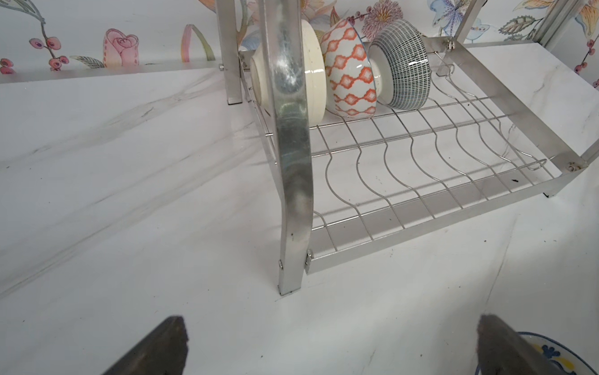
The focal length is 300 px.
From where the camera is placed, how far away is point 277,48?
0.151 m

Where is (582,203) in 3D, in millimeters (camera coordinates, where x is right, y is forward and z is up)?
(400, 386, -22)

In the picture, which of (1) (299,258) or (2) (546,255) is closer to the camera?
(1) (299,258)

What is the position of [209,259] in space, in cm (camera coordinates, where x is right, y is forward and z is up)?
(-8.5, 31.5, -6.4)

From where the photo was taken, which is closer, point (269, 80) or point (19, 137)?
point (269, 80)

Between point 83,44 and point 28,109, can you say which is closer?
point 28,109

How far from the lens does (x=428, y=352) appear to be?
0.912 feet

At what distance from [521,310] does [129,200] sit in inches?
16.82

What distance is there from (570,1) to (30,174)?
1.020 metres

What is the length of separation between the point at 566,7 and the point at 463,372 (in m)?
0.806

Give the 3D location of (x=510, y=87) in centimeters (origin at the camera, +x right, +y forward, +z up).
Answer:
(40.8, 52.8, 18.0)

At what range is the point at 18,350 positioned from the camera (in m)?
0.268

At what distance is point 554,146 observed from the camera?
360 millimetres

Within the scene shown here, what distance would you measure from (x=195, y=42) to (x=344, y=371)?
0.481 m

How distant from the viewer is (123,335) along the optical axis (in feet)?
0.907

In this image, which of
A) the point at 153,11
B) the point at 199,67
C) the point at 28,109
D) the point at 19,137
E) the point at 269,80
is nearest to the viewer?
the point at 269,80

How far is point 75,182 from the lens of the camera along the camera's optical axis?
1.157 ft

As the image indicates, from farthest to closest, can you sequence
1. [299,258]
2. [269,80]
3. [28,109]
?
[28,109]
[299,258]
[269,80]

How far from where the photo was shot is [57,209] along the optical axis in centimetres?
33.4

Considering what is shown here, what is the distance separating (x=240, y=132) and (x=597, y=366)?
45.5 centimetres

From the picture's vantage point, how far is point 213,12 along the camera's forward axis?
471 millimetres

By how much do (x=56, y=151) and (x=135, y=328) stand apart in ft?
0.731

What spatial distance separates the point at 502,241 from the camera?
0.346 m
